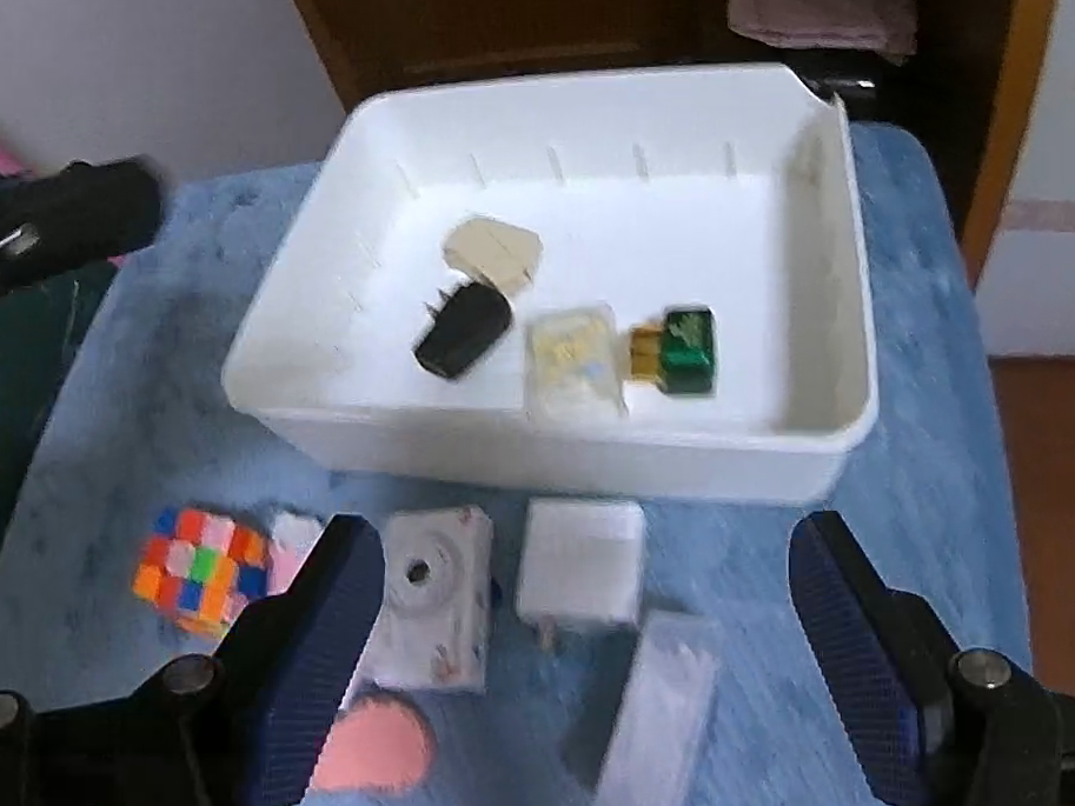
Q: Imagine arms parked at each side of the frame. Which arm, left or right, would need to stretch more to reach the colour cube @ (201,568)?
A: Right.
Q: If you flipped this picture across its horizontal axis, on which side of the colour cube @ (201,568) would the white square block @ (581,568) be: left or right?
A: Right.
